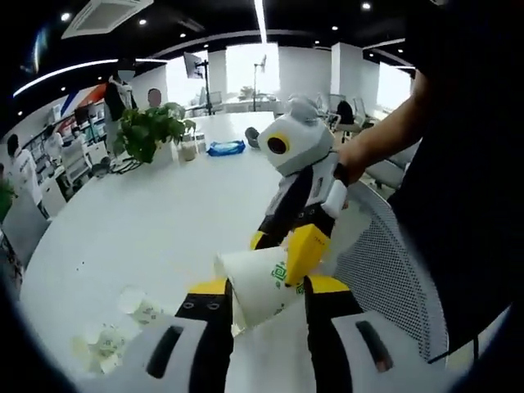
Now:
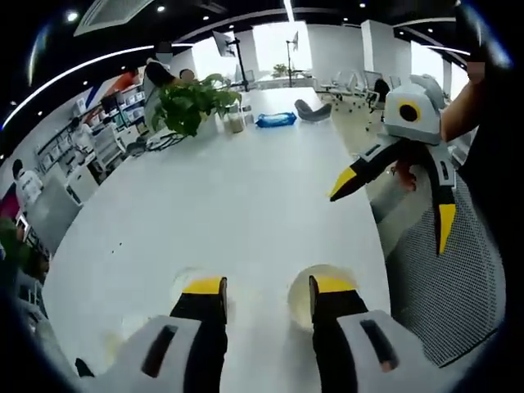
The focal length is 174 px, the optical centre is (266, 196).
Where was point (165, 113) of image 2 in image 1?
[125, 139]
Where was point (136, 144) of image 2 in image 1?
[100, 165]
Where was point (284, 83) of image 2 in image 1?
[250, 105]
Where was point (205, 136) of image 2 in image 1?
[160, 162]
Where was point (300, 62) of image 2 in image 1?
[265, 86]
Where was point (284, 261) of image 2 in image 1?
hidden
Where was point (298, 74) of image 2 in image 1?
[263, 97]
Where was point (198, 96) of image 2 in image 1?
[154, 125]
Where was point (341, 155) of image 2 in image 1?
hidden
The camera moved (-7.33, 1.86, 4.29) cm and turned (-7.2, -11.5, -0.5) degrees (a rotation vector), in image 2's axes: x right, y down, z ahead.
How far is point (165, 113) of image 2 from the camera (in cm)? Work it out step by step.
Match in image 1: (125, 139)
Lens distortion: too large to triangulate
Depth by eye: about 55.7 cm
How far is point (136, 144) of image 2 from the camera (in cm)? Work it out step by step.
Match in image 1: (100, 165)
Lens distortion: too large to triangulate
Depth by eye: about 74.5 cm
